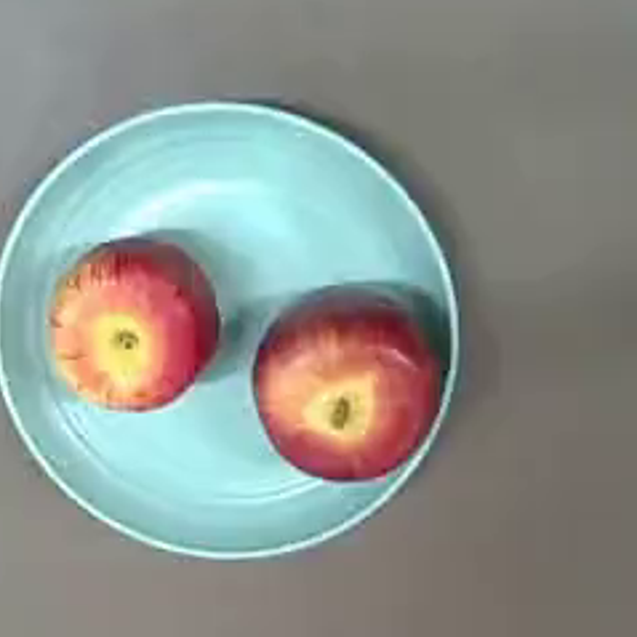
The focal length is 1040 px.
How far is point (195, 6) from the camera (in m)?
0.421
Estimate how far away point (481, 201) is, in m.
0.442
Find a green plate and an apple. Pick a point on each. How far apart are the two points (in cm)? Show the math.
Green plate: pixel (283, 209), depth ≈ 43.9 cm
Apple: pixel (134, 321), depth ≈ 40.0 cm
Difference across the image ≈ 7.8 cm
Depth difference = 43.9 − 40.0 = 3.9 cm
Total distance = √(difference across the image² + depth difference²) = √(7.8² + 3.9²) = 8.7 cm
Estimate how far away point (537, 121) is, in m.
0.429
